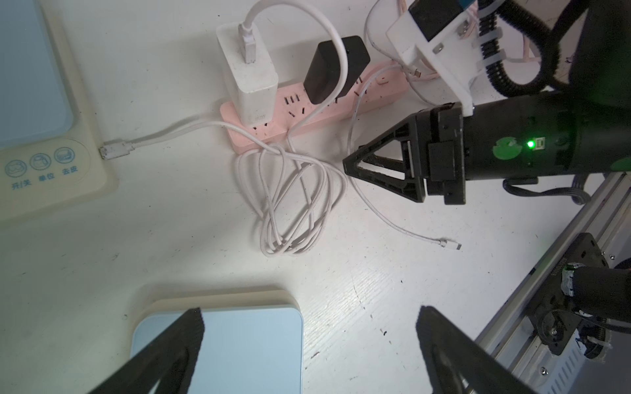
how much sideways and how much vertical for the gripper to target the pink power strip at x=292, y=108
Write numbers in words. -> Twenty millimetres left / fifty-eight millimetres up
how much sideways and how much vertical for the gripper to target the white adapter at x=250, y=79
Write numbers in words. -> Forty-five millimetres left / eighty-five millimetres up
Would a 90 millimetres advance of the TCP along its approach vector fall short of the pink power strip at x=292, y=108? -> Yes
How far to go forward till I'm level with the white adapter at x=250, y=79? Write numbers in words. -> One hundred eighteen millimetres
